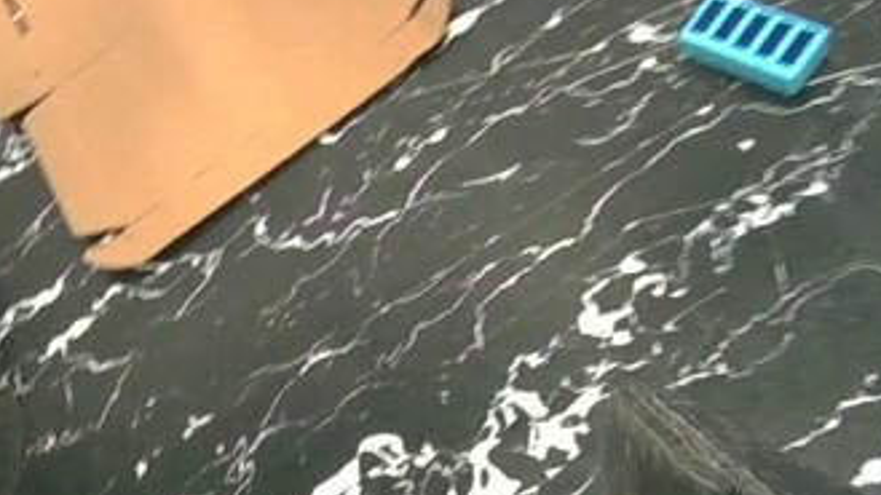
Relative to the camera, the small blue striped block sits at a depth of 469mm.
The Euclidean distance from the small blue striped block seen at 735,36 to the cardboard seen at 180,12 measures 331mm.
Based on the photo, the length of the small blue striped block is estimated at 61mm.
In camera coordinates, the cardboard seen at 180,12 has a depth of 642mm.
